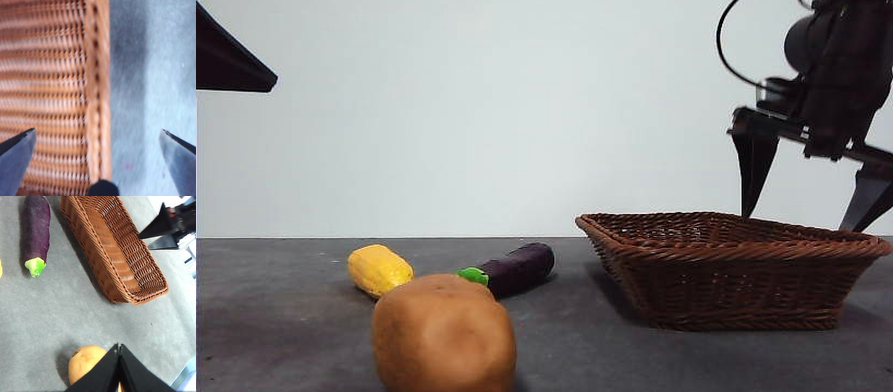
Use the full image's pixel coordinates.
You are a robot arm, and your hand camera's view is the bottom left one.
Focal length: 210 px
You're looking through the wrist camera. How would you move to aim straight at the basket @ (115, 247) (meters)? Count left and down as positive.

(0.008, -0.028)

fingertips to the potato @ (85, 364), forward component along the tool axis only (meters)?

0.095

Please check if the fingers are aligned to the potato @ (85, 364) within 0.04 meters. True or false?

False

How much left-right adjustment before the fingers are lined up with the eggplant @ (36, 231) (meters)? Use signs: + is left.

0.121

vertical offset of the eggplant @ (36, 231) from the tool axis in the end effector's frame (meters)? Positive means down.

-0.068

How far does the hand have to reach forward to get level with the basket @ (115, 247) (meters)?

0.431

